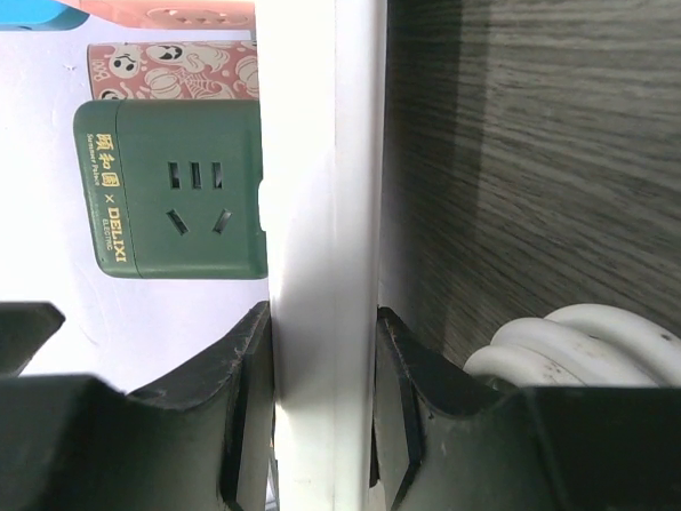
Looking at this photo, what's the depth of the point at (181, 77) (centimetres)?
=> It's roughly 26.4 cm from the lens.
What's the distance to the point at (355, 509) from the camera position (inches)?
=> Maybe 5.6 in.
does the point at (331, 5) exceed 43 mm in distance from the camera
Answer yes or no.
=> Yes
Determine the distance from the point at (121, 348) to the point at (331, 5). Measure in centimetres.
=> They're about 55.2 cm apart.
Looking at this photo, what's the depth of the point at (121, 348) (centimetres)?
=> It's 54.9 cm away.
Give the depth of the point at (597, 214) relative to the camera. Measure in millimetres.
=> Approximately 90 mm.
